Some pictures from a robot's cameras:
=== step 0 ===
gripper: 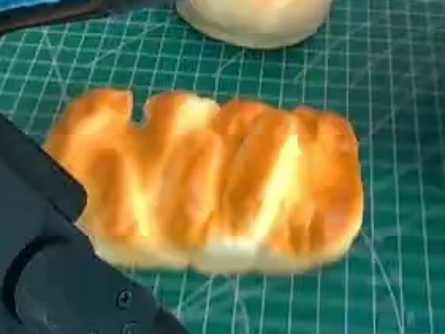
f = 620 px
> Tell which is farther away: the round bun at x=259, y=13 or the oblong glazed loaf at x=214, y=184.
round bun
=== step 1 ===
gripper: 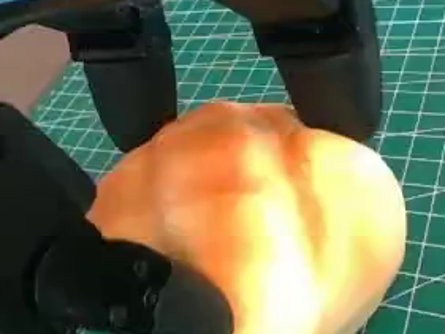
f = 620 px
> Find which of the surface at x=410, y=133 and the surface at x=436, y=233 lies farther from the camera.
surface at x=410, y=133
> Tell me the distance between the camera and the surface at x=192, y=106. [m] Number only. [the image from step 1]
0.235
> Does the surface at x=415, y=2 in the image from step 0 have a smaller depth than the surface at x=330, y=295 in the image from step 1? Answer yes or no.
no
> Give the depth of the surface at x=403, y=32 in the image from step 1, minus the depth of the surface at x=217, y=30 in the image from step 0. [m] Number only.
-0.045
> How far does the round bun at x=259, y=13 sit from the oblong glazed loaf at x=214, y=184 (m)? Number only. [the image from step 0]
0.087
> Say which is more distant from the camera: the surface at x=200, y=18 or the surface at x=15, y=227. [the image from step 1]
surface at x=200, y=18
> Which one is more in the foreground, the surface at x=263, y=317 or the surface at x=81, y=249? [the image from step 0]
surface at x=81, y=249
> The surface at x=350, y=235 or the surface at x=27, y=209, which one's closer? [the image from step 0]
surface at x=27, y=209
